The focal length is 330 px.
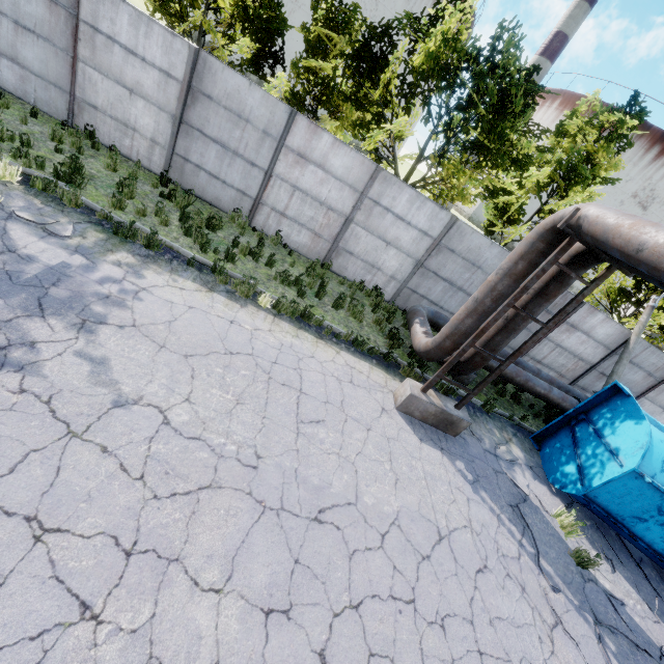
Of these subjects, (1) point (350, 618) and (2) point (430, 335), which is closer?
(1) point (350, 618)

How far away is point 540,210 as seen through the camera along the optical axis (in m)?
16.5

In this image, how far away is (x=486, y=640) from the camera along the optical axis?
4.69 m

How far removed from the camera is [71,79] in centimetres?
937

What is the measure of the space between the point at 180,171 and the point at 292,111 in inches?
158

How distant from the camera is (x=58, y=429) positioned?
3965 mm

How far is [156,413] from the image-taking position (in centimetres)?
472

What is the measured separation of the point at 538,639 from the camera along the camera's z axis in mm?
5129

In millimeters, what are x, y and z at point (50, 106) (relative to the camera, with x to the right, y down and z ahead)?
(-8312, -6659, 9797)

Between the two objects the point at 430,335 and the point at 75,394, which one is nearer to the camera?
the point at 75,394

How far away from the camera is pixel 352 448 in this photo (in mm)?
6121

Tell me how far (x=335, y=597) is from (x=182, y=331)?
15.7 ft

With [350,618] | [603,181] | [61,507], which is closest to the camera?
[61,507]

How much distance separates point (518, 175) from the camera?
1522 cm

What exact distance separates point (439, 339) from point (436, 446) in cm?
241

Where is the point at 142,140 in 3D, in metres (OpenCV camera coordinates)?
(-5.75, -5.82, 10.09)

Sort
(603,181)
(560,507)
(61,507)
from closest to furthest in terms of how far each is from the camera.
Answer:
(61,507)
(560,507)
(603,181)

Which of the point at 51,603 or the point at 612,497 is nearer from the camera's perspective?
the point at 51,603

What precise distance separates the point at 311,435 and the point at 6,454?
3.92m

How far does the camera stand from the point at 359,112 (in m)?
13.7

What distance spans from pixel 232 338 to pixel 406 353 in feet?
18.2

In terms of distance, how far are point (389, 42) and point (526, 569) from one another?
13.8 meters

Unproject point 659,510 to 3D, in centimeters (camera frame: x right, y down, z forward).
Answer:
(706, 386, 716)
